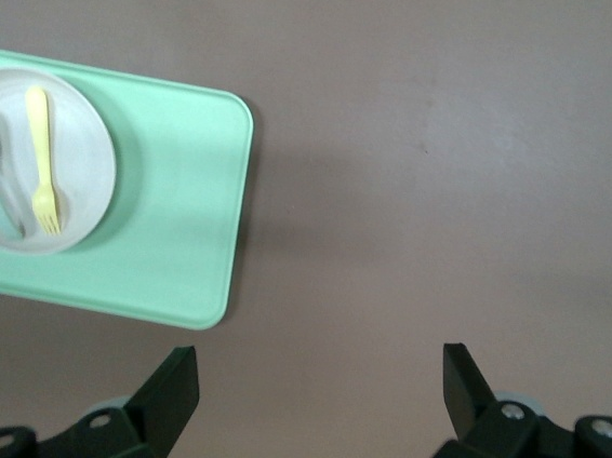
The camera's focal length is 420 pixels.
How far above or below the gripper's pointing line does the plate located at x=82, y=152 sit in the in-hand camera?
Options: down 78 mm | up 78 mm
up 78 mm
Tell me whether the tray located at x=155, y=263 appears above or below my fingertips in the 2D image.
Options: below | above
above
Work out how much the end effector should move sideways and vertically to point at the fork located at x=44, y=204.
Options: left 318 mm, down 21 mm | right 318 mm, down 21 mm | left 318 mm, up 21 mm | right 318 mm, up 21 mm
left 318 mm, up 21 mm
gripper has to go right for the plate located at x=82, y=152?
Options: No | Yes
No
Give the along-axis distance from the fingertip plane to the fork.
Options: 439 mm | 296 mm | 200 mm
296 mm
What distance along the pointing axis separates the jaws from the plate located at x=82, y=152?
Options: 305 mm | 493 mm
305 mm
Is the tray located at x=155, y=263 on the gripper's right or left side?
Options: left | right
left
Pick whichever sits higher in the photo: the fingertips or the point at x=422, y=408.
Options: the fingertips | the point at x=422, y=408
the fingertips
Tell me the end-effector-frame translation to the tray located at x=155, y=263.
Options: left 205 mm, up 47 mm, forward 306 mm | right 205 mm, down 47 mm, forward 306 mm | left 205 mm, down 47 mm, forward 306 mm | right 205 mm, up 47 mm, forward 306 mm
left 205 mm, down 47 mm, forward 306 mm
